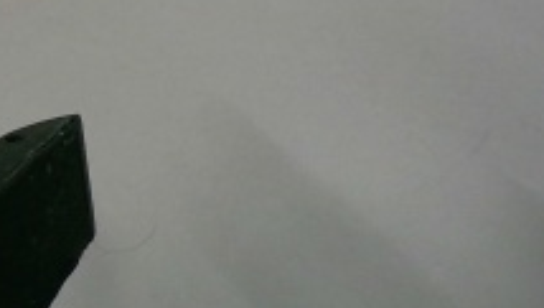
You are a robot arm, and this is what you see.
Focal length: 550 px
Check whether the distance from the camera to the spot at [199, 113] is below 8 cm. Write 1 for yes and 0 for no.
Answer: 0
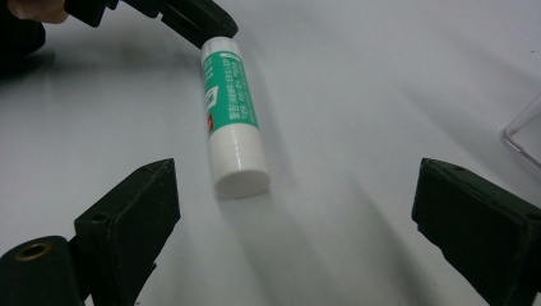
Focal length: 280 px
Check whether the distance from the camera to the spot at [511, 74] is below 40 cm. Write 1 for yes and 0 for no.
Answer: 1
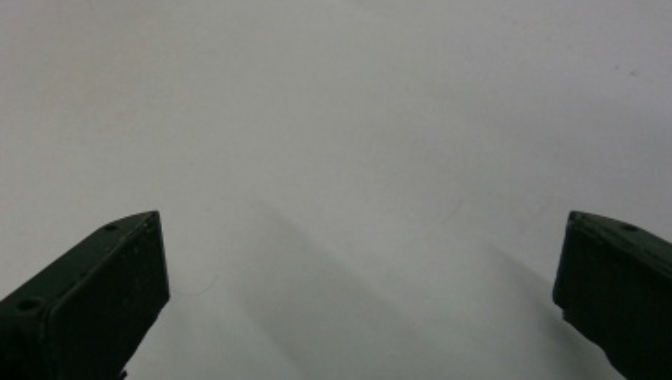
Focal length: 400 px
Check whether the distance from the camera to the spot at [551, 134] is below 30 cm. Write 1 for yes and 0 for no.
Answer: 1
